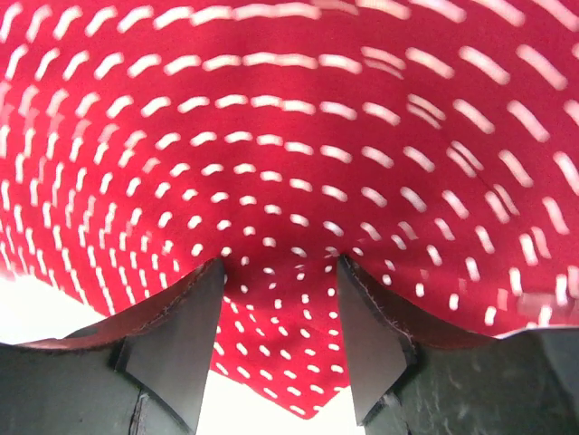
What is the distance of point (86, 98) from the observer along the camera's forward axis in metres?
0.130

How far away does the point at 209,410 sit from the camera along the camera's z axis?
23.9 cm

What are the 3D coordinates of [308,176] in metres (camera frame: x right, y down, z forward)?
(0.006, -0.015, 0.125)

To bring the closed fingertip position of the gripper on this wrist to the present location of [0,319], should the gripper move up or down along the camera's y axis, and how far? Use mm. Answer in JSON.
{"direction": "down", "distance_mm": 49}

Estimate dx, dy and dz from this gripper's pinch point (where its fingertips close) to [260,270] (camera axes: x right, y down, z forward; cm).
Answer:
(-0.8, 0.3, 0.6)

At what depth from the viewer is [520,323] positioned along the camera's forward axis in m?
0.133

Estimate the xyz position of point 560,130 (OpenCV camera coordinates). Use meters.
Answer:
(0.075, -0.025, 0.098)

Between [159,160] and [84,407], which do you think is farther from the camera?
[159,160]

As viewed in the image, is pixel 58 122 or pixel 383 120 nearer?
pixel 383 120

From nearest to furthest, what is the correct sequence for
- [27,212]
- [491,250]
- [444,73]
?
[444,73], [491,250], [27,212]

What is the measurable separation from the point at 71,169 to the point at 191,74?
76mm

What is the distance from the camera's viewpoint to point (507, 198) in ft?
0.368

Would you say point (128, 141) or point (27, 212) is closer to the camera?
point (128, 141)

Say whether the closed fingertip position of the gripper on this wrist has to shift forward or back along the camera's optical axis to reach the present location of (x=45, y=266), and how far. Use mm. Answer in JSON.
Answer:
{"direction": "forward", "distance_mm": 45}

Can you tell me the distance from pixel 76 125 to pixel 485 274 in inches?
6.48

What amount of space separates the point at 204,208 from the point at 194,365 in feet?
0.207

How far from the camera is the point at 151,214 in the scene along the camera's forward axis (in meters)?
0.153

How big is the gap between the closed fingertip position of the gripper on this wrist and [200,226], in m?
0.037

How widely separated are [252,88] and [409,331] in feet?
0.275

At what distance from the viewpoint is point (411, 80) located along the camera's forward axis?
101 mm

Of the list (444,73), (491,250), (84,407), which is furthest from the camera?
(491,250)

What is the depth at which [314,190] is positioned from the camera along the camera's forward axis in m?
0.127

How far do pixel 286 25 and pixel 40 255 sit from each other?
17.6cm

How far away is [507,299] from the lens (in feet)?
0.430

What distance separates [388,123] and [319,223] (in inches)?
1.74

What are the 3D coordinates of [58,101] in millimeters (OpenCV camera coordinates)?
(-88, -45, 134)

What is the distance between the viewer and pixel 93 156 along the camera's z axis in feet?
0.472
